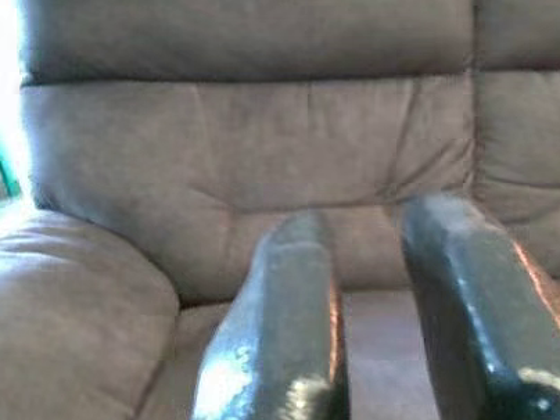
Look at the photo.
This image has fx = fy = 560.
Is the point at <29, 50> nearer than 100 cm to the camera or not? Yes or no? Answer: Yes
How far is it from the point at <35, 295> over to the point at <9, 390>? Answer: The distance separating the point at <35, 295> and the point at <9, 390> is roughly 0.143 m.
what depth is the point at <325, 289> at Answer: In this image, the depth of the point at <325, 289> is roughly 0.066 m.
